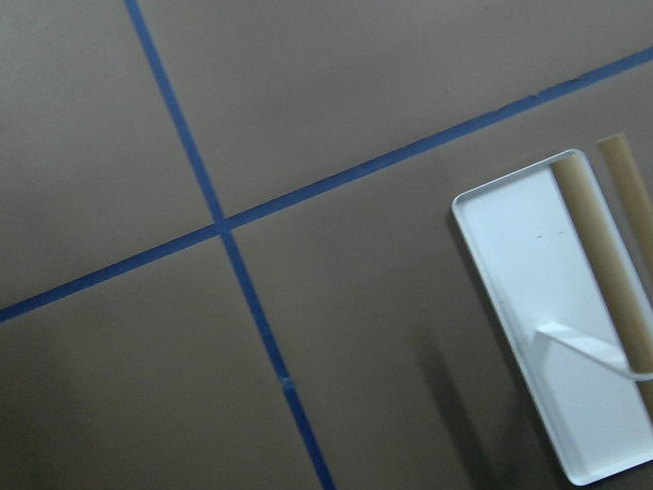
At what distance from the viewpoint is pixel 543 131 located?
0.389 meters

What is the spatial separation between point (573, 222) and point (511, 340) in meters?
0.154

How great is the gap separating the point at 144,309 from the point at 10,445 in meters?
0.162

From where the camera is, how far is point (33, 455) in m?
0.411

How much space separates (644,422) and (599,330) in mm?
79

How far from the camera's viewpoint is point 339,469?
15.60 inches

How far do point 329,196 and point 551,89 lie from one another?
191 mm

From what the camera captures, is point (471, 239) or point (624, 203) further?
point (471, 239)

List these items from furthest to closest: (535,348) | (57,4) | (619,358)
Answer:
(57,4), (535,348), (619,358)

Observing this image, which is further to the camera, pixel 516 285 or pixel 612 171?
pixel 516 285

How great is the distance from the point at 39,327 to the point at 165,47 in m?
0.252

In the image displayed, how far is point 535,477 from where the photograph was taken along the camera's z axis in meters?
0.387

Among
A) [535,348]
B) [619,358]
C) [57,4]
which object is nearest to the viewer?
[619,358]

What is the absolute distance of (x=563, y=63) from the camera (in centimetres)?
38.8

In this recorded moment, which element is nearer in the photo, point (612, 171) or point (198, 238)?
point (612, 171)

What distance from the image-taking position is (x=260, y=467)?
40.0 cm

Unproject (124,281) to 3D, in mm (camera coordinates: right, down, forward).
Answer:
(-164, 30, 407)

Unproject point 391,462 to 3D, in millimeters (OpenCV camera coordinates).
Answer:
(51, 171, 394)

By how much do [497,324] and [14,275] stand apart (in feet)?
1.290

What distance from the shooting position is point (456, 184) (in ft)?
1.288

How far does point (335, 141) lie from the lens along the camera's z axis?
398 mm

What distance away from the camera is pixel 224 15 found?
0.404 meters

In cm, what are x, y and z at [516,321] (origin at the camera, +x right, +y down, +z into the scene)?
(14.7, 5.9, 38.8)
